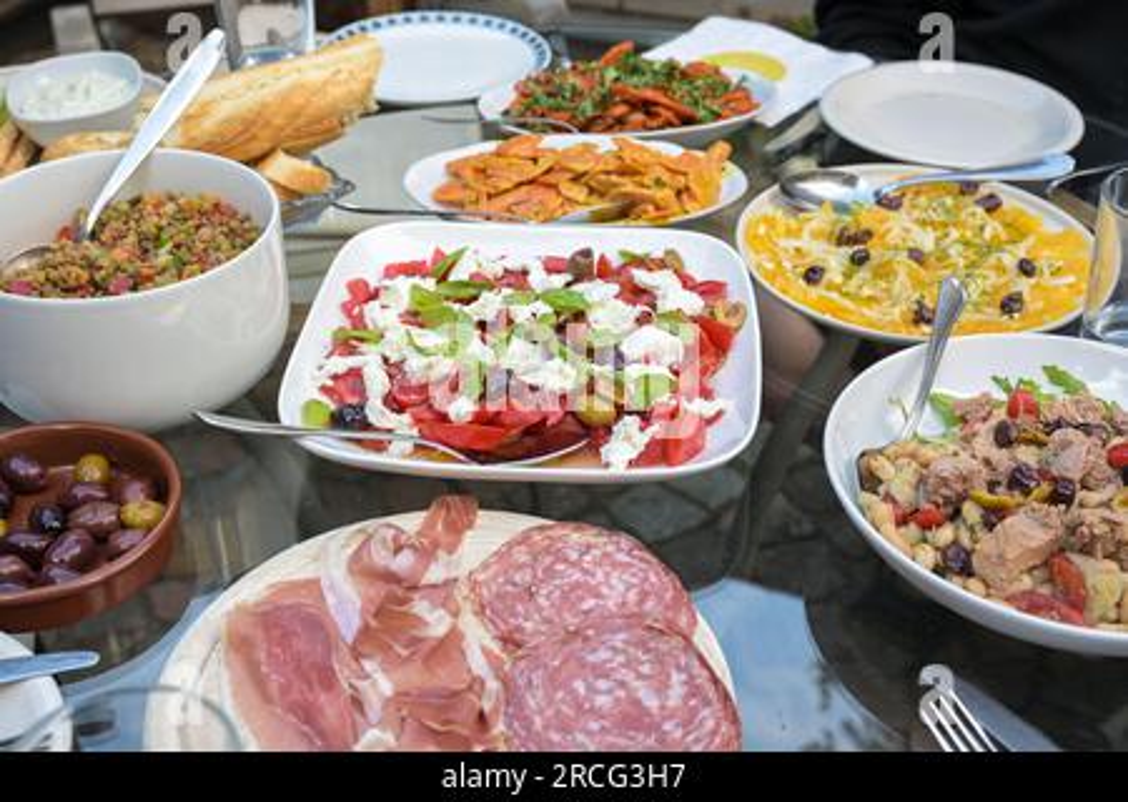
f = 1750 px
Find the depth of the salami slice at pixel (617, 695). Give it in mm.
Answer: 891 mm from the camera.
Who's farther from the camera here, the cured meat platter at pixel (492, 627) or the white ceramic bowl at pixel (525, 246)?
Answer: The white ceramic bowl is further away.
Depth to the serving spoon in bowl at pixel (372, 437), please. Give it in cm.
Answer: Roughly 100.8 cm.
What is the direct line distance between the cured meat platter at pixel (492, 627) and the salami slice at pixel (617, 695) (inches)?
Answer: They're about 3.3 in apart.
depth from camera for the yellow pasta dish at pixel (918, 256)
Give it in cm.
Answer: It's roughly 120.0 cm from the lens.
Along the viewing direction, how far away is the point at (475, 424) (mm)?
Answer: 1017 mm from the camera.
